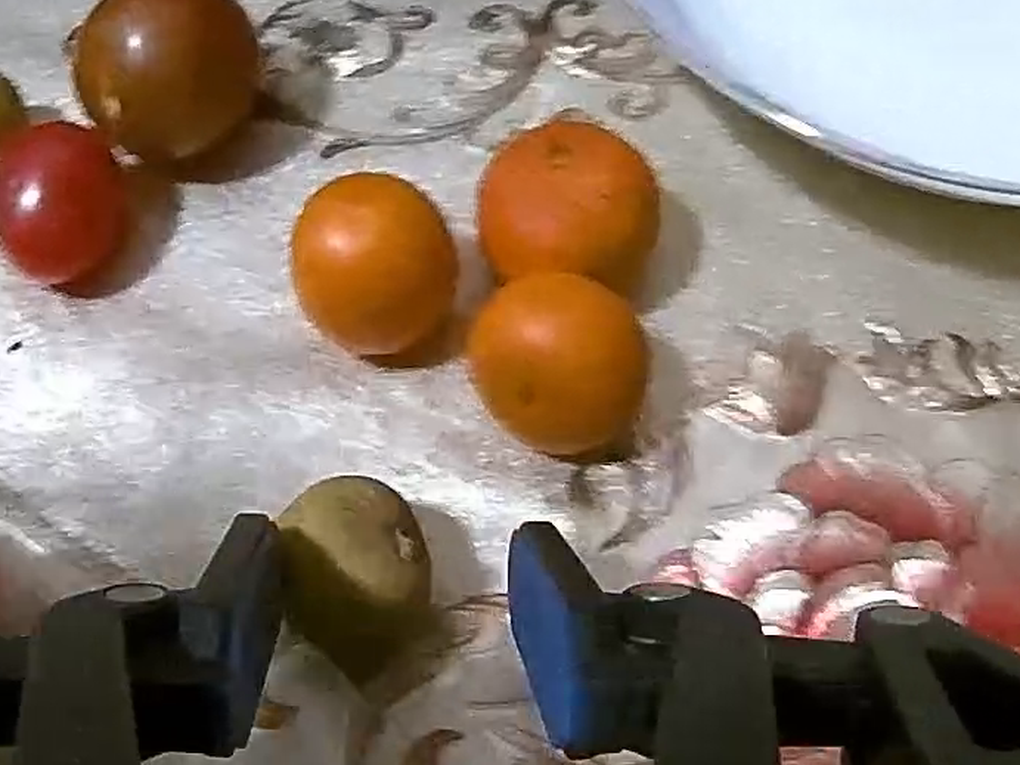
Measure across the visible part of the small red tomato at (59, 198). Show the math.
Real size ≈ 3.4 cm
Edges: (59, 121), (59, 285)
Size in pixels = 285 − 121 = 164 px
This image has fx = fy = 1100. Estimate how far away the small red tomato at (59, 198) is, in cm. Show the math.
Depth = focal length × real size / size in pixels = 1100 × 3.4 / 164 = 22.8 cm
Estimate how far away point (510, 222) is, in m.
0.197
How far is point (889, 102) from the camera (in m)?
0.221
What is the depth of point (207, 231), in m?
0.232
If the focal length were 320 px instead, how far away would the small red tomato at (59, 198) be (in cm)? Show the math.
Depth = focal length × real size / size in pixels = 320 × 3.4 / 164 = 6.6 cm
